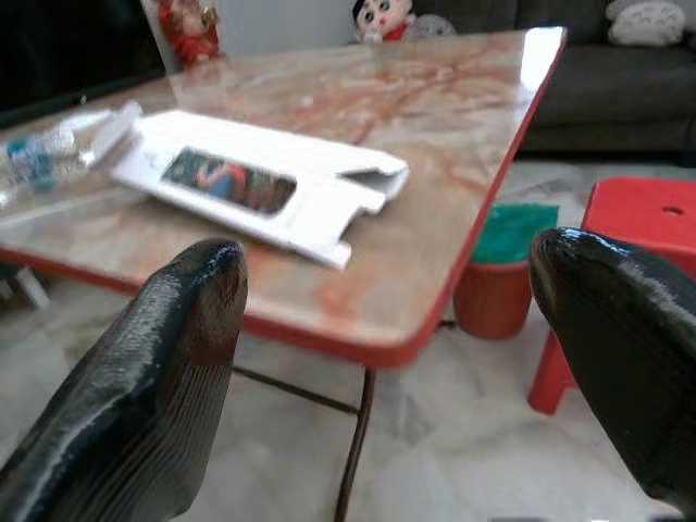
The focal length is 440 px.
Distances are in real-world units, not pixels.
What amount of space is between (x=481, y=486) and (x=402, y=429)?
19.5 centimetres

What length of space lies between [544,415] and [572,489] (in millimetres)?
157

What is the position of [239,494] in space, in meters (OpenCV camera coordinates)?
(-0.211, 0.482, 0.884)

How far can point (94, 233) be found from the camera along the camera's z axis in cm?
35.8

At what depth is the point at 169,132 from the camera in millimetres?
397

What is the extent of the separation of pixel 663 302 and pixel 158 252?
0.31m

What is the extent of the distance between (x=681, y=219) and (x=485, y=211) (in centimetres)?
70.1

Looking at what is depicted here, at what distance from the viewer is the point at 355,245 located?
287 millimetres

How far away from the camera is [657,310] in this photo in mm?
63

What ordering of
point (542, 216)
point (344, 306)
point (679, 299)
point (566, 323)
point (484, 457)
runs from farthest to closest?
point (542, 216) → point (484, 457) → point (344, 306) → point (566, 323) → point (679, 299)

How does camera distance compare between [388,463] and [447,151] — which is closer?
[447,151]

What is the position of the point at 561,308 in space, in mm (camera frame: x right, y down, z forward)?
(45, 11, 90)

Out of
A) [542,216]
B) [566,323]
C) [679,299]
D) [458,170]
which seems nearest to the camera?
[679,299]

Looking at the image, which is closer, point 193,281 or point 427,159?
point 193,281

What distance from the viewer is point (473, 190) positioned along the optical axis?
32.7 centimetres

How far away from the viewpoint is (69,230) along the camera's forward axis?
37.0cm

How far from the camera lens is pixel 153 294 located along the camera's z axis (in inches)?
2.66

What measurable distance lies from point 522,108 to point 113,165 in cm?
41.0

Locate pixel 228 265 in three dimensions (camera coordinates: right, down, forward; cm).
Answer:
(-2.3, 0.2, 8.9)

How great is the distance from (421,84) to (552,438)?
2.449 feet

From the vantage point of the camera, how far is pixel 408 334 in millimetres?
214

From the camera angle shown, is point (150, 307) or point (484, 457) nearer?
point (150, 307)

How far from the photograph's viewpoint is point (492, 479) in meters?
0.84
